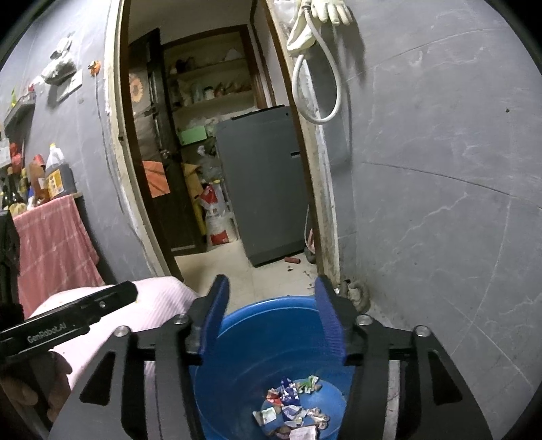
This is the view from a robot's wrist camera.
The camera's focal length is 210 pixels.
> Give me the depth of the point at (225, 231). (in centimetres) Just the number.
167.5
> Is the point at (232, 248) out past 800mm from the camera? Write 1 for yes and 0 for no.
1
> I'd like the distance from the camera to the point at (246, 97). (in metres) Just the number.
1.712
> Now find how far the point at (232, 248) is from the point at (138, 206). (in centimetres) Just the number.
95.5
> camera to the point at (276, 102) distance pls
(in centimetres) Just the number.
153.4
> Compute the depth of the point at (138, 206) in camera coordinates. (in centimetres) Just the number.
68.0
